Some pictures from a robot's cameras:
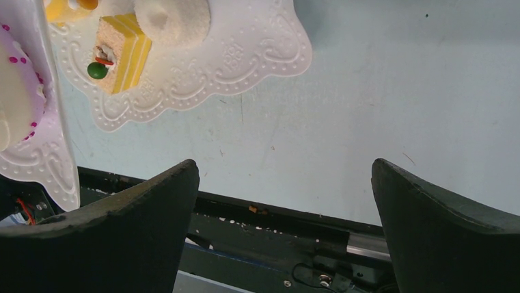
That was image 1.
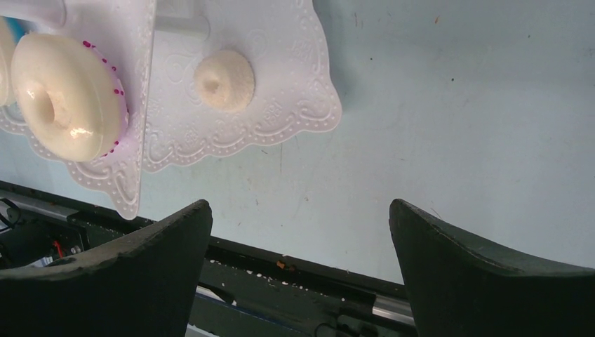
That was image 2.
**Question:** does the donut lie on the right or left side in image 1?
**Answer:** Left.

